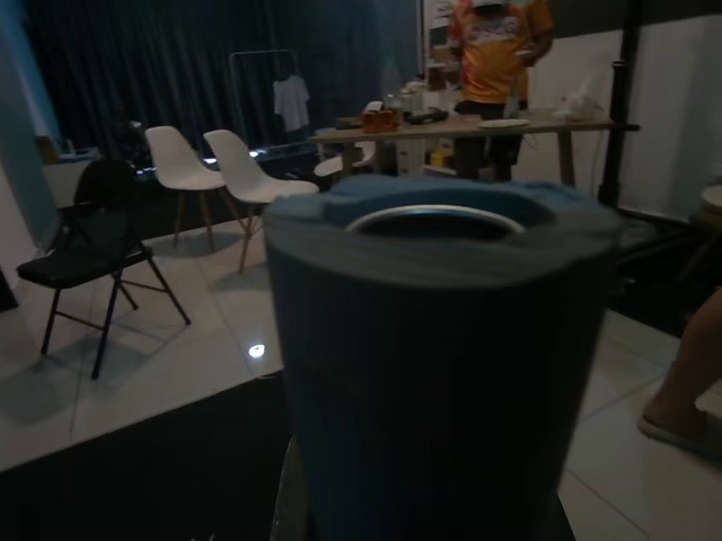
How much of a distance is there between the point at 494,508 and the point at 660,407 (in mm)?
1285

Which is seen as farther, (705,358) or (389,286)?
(705,358)

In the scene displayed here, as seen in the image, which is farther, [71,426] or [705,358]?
[71,426]

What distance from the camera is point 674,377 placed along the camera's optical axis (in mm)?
1079

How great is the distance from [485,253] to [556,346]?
5.6 centimetres

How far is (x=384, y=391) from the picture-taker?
0.075m

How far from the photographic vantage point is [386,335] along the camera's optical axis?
7.1 cm

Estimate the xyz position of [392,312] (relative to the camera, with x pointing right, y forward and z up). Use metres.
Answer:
(0.004, 0.069, -0.007)

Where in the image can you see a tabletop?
(474,129)

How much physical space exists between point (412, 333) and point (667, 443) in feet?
4.461

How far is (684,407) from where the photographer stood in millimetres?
1088

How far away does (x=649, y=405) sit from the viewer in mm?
1168

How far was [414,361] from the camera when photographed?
0.072 m

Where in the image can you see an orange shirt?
(496,34)

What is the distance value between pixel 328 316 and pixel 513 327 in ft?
0.095

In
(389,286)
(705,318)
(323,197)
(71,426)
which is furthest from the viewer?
(71,426)

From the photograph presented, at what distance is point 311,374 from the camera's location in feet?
0.281

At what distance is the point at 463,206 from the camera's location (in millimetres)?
89

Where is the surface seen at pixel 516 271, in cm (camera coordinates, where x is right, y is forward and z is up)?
(2.3, 6.9, 0.0)
